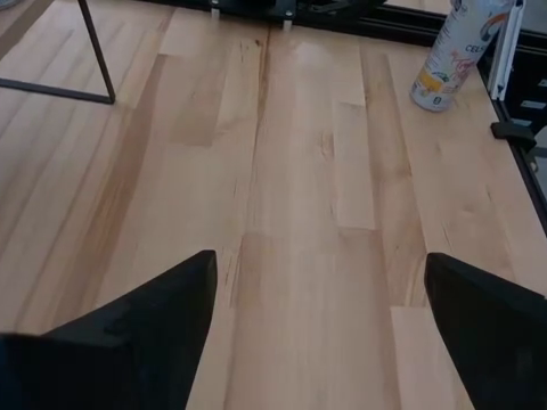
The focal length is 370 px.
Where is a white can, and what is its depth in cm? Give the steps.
Position in the image: (475, 18)
Opposite edges: (438, 38), (479, 59)
Size in the image = sqrt((479 - 438)^2 + (59 - 38)^2) = 46 px
Physical size ≈ 5.3 cm
Distance from the camera = focal length * physical size / size in the image = 370 * 5.3 / 46 = 42.6 cm
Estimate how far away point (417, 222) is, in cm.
39.2
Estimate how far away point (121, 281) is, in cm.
30.8
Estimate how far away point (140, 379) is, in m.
0.062
